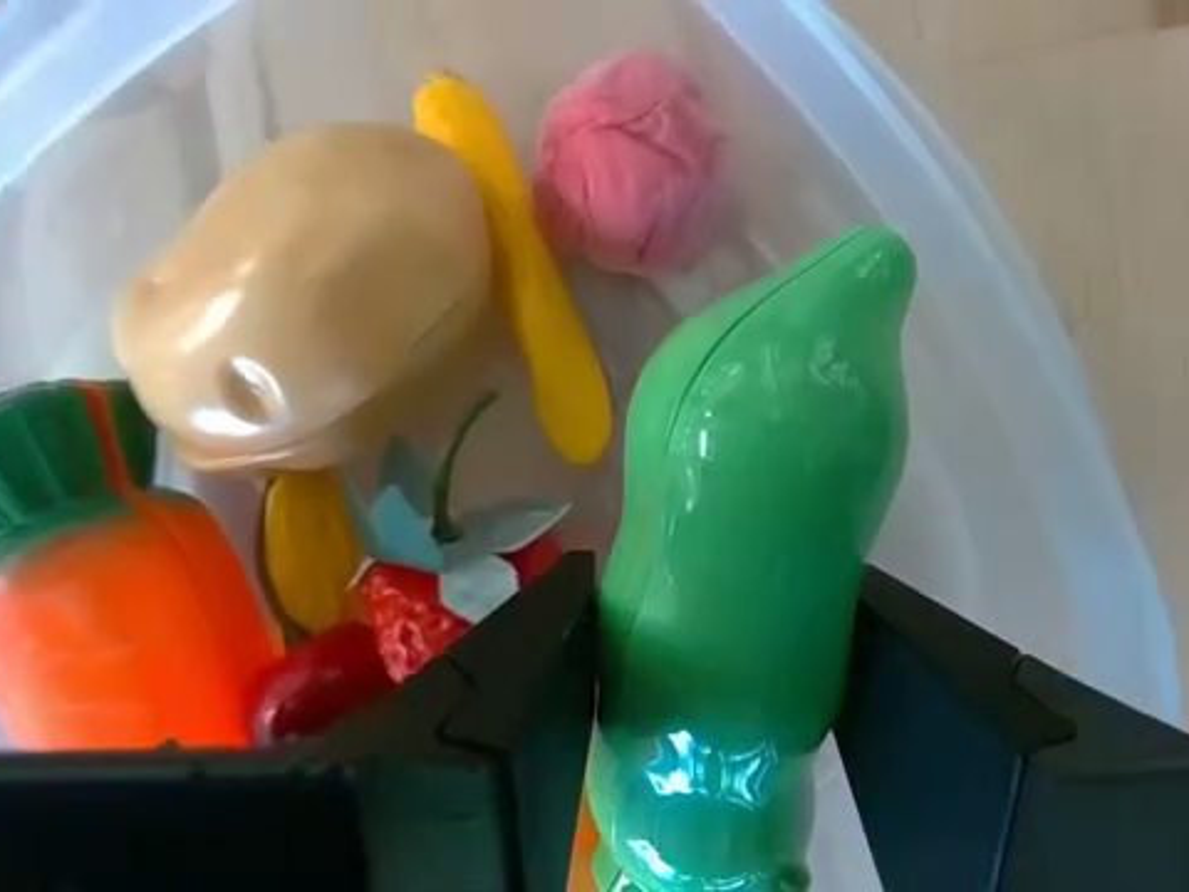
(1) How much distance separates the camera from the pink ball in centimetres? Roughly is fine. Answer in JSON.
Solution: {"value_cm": 12}
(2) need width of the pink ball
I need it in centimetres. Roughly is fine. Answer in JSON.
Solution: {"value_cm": 3}
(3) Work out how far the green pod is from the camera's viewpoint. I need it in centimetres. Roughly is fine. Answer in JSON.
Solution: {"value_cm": 8}
